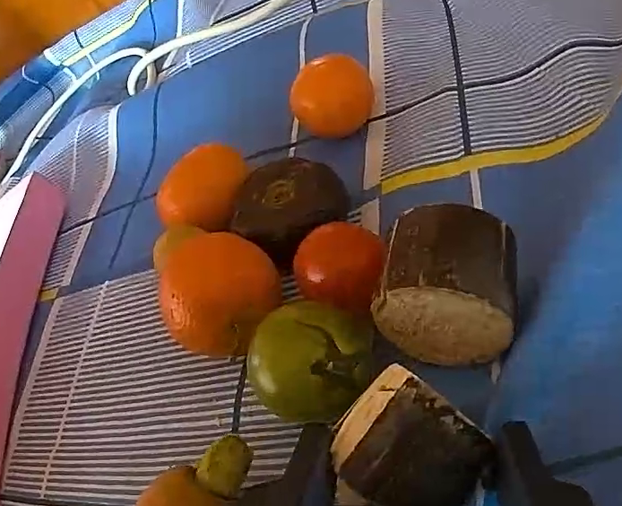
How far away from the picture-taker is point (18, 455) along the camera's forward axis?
0.695 feet

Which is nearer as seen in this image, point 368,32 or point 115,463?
point 115,463

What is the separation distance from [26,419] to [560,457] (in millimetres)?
225

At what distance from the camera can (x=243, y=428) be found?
0.532 ft

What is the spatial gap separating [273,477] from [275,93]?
0.19 meters

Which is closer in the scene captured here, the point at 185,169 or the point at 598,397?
the point at 598,397

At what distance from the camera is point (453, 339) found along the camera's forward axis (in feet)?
0.42

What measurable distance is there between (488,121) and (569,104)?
0.101 feet

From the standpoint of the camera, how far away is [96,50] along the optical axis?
49.5 centimetres

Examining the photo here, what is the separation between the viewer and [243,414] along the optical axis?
0.17m

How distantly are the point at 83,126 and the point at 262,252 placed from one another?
25.0 cm

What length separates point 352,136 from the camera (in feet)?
0.75

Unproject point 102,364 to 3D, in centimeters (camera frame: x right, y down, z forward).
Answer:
(-8.9, 4.5, 21.8)

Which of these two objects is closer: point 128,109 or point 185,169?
point 185,169

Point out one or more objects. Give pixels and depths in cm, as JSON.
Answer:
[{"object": "red tomato", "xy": [339, 266], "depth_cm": 15.3}, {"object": "green tomato", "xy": [306, 365], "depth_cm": 13.4}, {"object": "dark round fruit", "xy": [288, 204], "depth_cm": 18.5}, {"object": "dark cut chunk", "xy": [418, 464], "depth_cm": 10.3}]

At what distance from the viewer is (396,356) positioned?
14.5 cm

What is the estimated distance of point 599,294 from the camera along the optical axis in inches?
4.92

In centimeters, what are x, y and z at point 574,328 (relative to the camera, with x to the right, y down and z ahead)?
(6.5, 1.9, 12.4)
